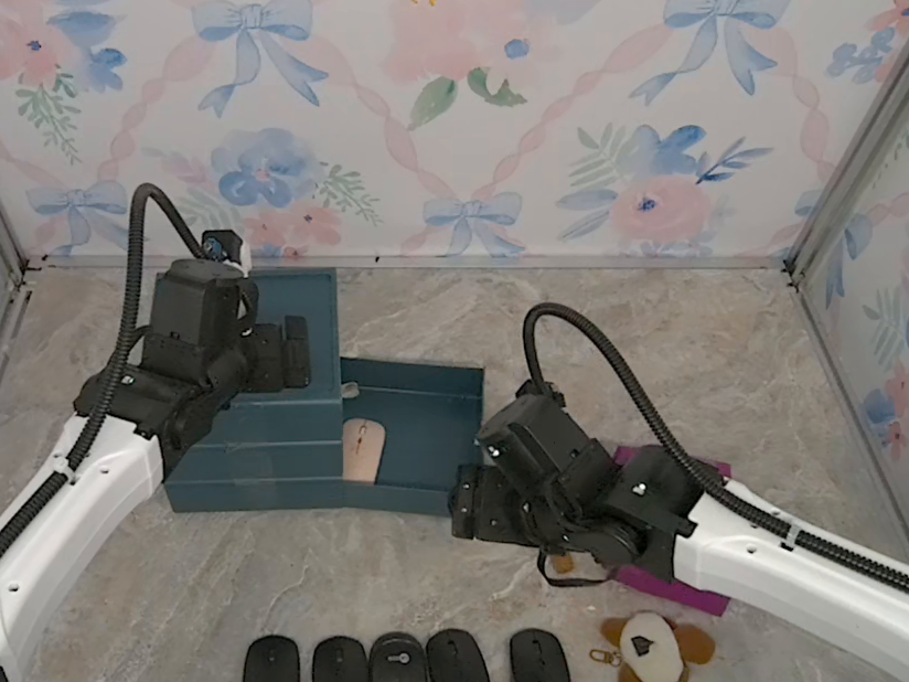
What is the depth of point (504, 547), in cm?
95.4
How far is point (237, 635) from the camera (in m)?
0.891
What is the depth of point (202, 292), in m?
0.611
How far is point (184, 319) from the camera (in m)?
0.614
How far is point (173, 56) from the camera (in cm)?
101.7
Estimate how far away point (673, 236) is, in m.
1.250
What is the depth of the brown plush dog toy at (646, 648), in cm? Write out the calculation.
Physical span ~ 8.4 cm
Opposite edges: (618, 677), (675, 620)
Apparent span = sqrt((675 - 618)**2 + (677 - 620)**2) = 81 px
Focal length ~ 820 px
Depth = focal length * physical span / apparent span = 820 * 8.4 / 81 = 85.0 cm
